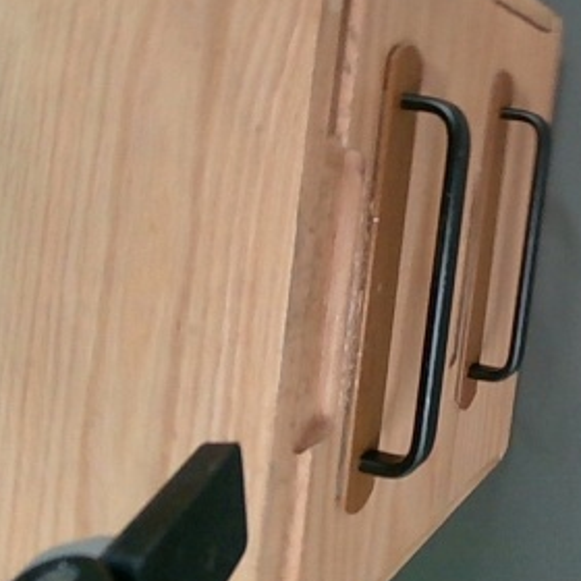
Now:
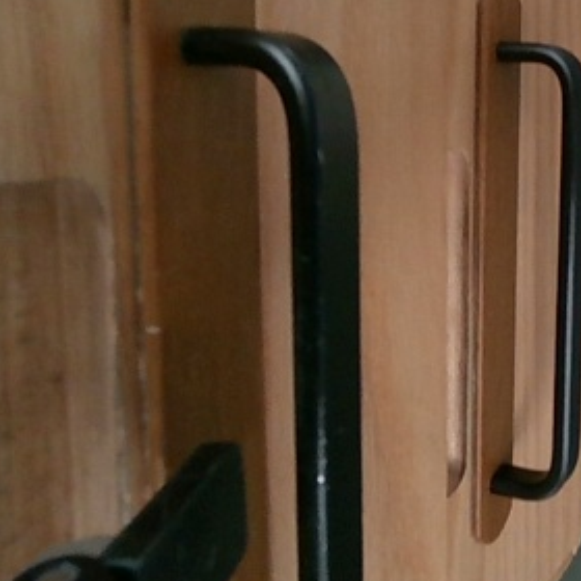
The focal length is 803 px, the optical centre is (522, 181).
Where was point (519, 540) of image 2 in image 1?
[475, 421]
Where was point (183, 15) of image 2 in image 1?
[402, 87]
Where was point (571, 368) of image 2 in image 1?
[524, 303]
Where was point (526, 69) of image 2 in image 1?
[513, 124]
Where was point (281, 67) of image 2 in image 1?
[444, 113]
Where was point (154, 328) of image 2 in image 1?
[376, 219]
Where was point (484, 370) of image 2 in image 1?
[473, 299]
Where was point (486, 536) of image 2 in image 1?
[462, 404]
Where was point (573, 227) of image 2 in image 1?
[534, 218]
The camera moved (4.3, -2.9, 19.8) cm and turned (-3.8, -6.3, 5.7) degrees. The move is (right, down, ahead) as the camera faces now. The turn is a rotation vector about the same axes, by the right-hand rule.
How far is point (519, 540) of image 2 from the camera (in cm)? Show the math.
Match in image 1: (475, 421)
Lens distortion: small
With the camera's turn undone = (475, 421) rotated by (3.8, 6.3, -5.7) degrees = (584, 363)
Disparity in y = 363 − 540 = -177 px
Pixels from centre = 363 − 181 = 182 px
Depth = (focal length × move down − pixels from centre × move ahead) / disparity = (803 × (-2.9) − 182 × 19.8) / (-177) = (-2328.7 − 3603.6) / (-177) = -5932.3 / (-177) = 33.5 cm
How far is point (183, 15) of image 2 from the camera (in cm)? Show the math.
Match in image 1: (402, 87)
Lens distortion: small
With the camera's turn undone = (402, 87) rotated by (3.8, 6.3, -5.7) degrees = (479, 42)
Disparity in x = 479 − 183 = 296 px
Pixels from centre = 479 − 522 = -43 px
Depth = (focal length × move right − pixels from centre × move ahead) / disparity = (803 × 4.3 − (-43) × 19.8) / 296 = (3452.9 − (-851.4)) / 296 = 4304.3 / 296 = 14.5 cm
